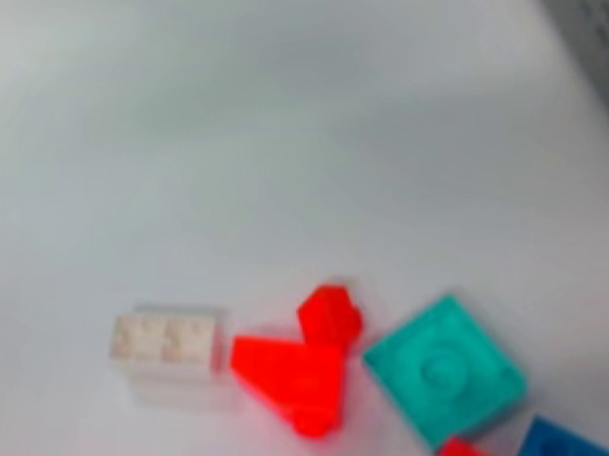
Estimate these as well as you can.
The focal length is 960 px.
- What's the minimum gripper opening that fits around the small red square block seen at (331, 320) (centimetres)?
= 1.8
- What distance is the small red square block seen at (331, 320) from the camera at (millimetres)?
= 279
